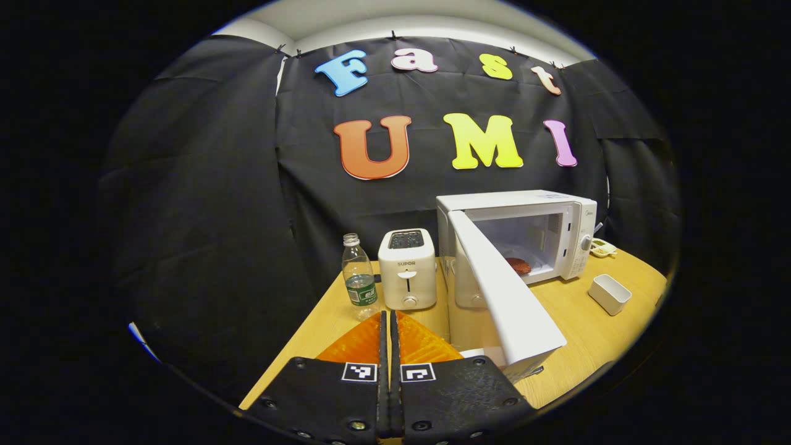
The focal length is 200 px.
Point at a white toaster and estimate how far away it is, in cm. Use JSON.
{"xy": [406, 269], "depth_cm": 40.1}
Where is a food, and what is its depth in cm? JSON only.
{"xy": [518, 265], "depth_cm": 43.0}
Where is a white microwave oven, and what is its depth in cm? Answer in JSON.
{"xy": [516, 237], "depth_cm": 59.0}
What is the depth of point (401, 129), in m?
0.751
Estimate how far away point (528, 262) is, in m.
0.475
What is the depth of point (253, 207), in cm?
61.8
